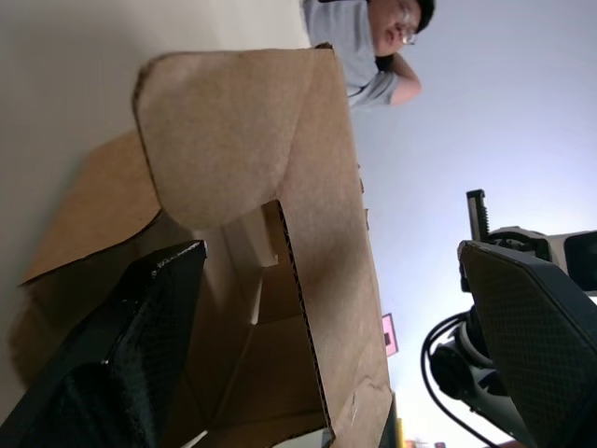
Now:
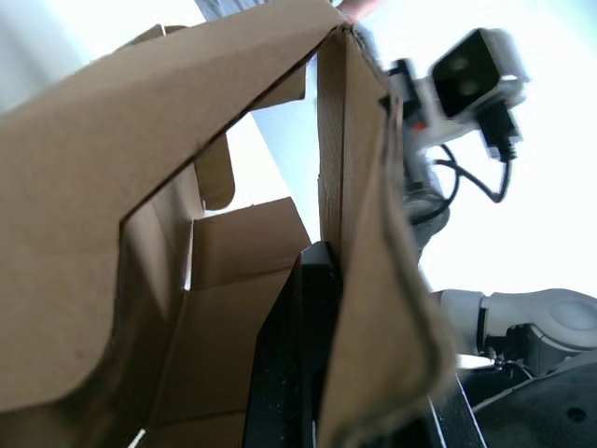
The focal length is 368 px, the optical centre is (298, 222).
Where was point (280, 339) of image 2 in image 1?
moved
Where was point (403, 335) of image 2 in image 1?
on the gripper
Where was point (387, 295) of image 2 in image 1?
on the gripper
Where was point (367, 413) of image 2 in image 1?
on the gripper
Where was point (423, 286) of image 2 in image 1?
on the gripper
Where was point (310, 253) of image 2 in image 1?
on the gripper
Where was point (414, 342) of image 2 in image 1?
on the gripper
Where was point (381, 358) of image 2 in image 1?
on the gripper
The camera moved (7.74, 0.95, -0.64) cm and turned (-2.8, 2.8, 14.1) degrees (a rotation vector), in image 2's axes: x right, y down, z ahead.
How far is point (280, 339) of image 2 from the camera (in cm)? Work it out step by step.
In image 1: it moved, so can't triangulate
Depth ≈ 6.8 cm
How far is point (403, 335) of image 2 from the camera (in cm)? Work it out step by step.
In image 1: it moves with the camera, so can't triangulate
Depth ≈ 5.2 cm
